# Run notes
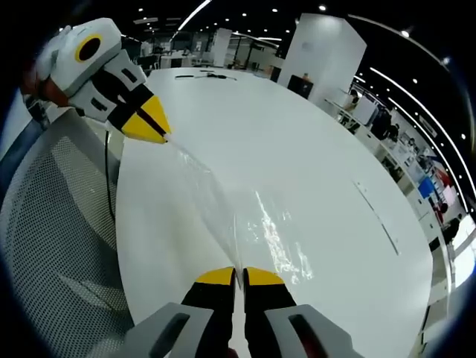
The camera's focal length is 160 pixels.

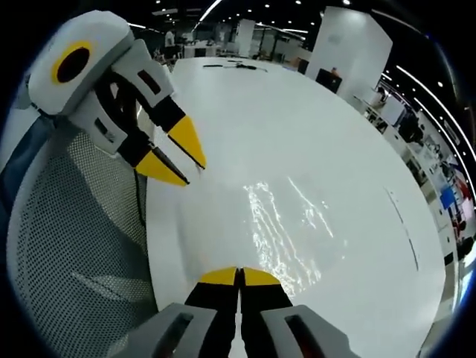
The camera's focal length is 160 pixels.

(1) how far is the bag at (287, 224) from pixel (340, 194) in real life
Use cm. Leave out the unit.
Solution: 14.6
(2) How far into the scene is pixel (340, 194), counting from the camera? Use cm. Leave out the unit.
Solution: 26.1
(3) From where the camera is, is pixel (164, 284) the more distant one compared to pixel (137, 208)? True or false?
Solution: False.
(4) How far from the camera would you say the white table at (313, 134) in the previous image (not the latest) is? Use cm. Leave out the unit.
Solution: 52.5
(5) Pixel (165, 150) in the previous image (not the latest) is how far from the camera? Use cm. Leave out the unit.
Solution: 28.8
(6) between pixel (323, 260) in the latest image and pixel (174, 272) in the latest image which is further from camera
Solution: pixel (323, 260) in the latest image
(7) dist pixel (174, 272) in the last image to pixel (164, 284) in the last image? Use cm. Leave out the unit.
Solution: 2.1
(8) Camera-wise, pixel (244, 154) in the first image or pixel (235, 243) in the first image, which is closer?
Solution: pixel (235, 243) in the first image
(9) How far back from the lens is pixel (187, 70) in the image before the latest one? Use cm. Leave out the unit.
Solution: 98.1
